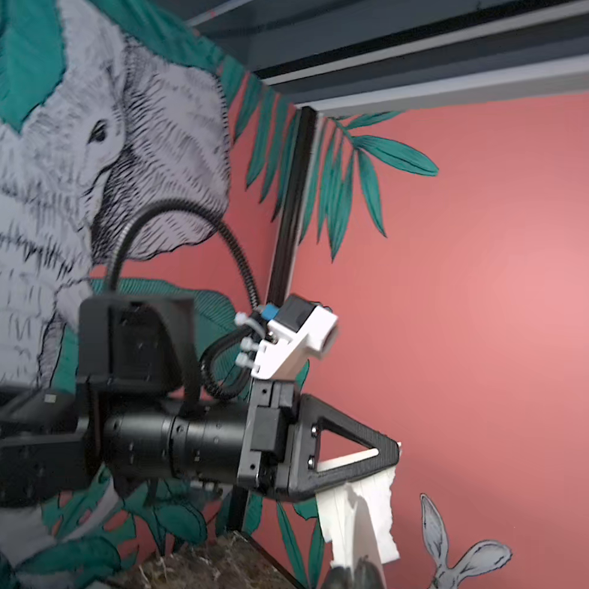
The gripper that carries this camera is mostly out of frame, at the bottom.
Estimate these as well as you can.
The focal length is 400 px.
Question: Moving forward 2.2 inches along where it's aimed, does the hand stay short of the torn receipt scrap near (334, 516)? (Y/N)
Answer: Y

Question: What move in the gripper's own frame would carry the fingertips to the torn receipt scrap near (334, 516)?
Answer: 0.4 inches to the left / 5.3 inches down / 5.4 inches forward

